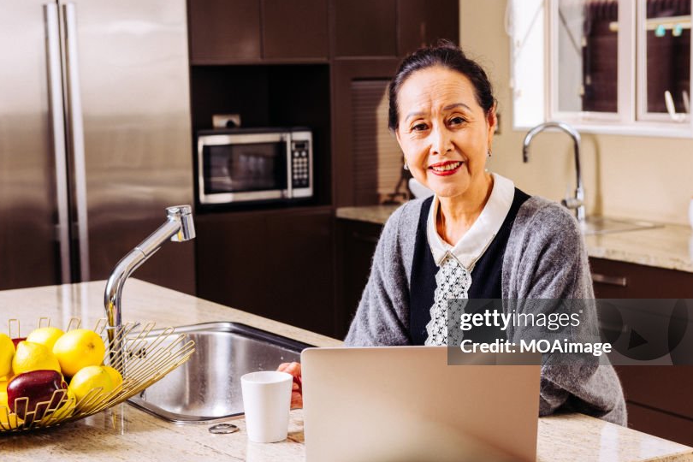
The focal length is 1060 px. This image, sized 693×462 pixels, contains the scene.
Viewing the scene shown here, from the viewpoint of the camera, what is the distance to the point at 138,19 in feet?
13.3

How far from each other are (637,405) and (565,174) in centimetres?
136

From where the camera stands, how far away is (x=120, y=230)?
161 inches

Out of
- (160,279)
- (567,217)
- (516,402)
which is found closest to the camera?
(516,402)

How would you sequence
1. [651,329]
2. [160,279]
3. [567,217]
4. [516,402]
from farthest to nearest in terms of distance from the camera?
[160,279] → [651,329] → [567,217] → [516,402]

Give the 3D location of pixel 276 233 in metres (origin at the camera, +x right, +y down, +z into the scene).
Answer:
(-0.30, 0.01, 4.59)

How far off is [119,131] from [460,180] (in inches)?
91.3

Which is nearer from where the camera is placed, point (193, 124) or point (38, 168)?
point (38, 168)

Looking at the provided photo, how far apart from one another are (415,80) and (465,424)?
0.84 metres

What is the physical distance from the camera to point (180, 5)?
13.6ft

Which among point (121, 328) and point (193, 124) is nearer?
point (121, 328)

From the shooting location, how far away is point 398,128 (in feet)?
6.94

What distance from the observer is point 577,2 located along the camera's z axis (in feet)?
14.9

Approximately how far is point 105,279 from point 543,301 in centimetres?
249

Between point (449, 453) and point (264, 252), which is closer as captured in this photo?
point (449, 453)

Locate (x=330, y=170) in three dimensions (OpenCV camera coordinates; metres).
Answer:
(-0.07, -0.27, 4.71)

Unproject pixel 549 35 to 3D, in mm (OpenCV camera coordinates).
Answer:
(892, -858, 4647)

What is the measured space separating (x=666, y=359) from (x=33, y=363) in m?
2.51

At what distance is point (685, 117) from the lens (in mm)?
4077

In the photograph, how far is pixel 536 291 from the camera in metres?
1.86

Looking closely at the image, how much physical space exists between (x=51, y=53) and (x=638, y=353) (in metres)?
2.37

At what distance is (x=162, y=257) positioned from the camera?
4.24 metres

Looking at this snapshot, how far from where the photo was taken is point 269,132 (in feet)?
14.9
